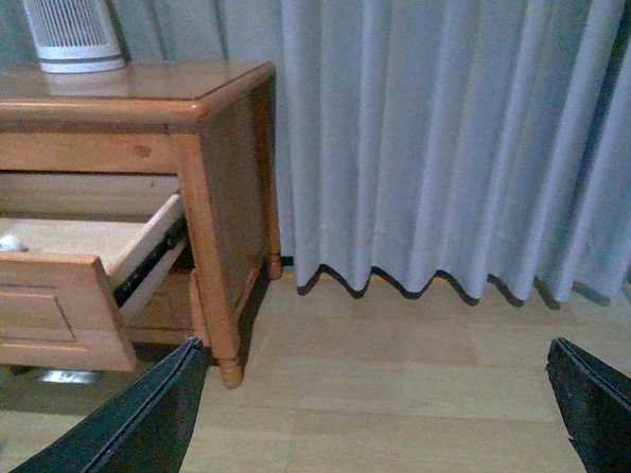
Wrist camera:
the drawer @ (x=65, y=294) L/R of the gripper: left
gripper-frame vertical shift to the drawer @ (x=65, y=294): down by 159 mm
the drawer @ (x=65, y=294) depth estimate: 400 mm
